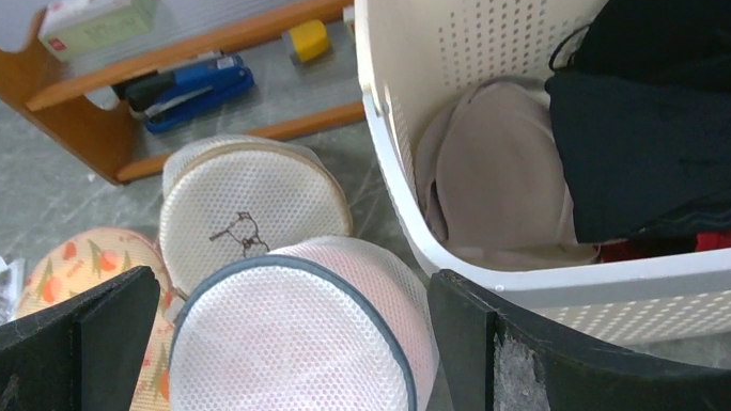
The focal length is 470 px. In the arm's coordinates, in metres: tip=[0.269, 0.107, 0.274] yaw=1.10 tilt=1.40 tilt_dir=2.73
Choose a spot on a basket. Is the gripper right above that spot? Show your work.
Basket: at (476, 19)
Spot straight below the gripper: (377, 368)
Error right in the picture: about 0.099 m
Error up in the picture: about 0.264 m
Picture right, in the arm's axes = (cos(yaw), sin(yaw)) = (cos(1.10), sin(1.10)) = (0.454, 0.891)
Picture up, in the arm's axes = (-sin(yaw), cos(yaw)) = (-0.891, 0.454)
Move = error right * picture right + error up * picture up = 0.099 * (0.454, 0.891) + 0.264 * (-0.891, 0.454) = (-0.190, 0.208) m
New position = tip + move = (0.269, 0.107) + (-0.190, 0.208) = (0.079, 0.315) m
Distance to move = sqrt((-0.190)^2 + 0.208^2) = 0.282 m
Lined up (within 0.02 m)? 0.282 >= 0.02, so no
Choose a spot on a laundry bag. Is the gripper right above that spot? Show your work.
Laundry bag: at (252, 191)
Spot straight below the gripper: (377, 368)
Error right in the picture: about -0.090 m
Error up in the picture: about 0.145 m
Picture right, in the arm's axes = (cos(yaw), sin(yaw)) = (cos(1.10), sin(1.10)) = (0.454, 0.891)
Picture up, in the arm's axes = (-sin(yaw), cos(yaw)) = (-0.891, 0.454)
Move = error right * picture right + error up * picture up = -0.090 * (0.454, 0.891) + 0.145 * (-0.891, 0.454) = (-0.170, -0.014) m
New position = tip + move = (0.269, 0.107) + (-0.170, -0.014) = (0.099, 0.093) m
Distance to move = sqrt((-0.170)^2 + (-0.014)^2) = 0.171 m
Lined up (within 0.02 m)? 0.171 >= 0.02, so no
